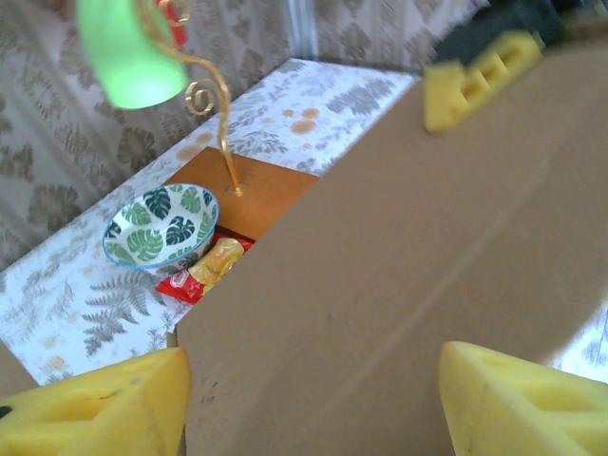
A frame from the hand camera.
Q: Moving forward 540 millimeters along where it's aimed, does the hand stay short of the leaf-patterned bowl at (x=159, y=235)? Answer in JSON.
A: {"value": false}
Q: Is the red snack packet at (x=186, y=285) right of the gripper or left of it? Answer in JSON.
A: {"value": "left"}
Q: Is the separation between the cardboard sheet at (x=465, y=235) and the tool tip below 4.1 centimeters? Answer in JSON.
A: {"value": false}
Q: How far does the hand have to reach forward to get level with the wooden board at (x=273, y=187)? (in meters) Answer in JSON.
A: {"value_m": 0.37}
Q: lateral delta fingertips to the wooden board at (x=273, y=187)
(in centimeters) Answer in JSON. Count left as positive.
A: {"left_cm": 5}
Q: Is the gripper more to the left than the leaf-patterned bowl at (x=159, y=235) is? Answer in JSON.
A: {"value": false}
